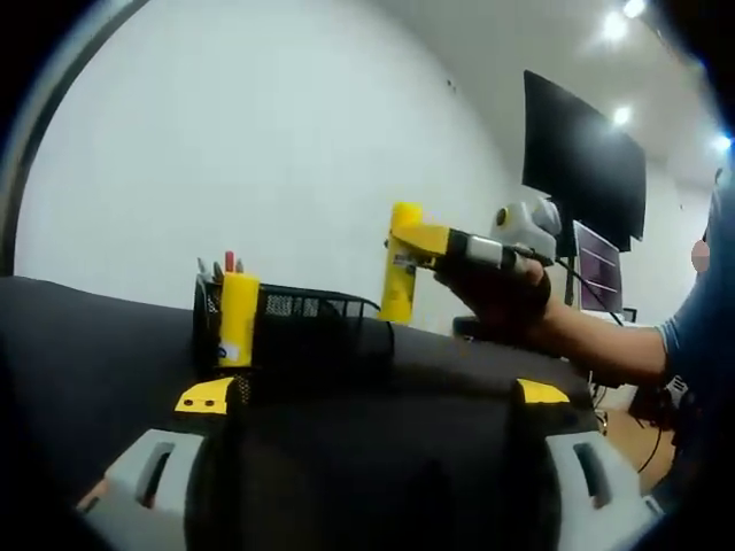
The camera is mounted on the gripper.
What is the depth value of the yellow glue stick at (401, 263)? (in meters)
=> 0.216 m
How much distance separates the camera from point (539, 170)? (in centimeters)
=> 44.7 cm
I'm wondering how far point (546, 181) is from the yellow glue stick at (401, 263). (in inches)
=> 20.2 in
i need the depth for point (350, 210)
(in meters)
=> 0.769 m
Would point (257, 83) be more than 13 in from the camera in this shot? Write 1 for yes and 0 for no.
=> 1
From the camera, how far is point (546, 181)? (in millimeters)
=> 455 mm
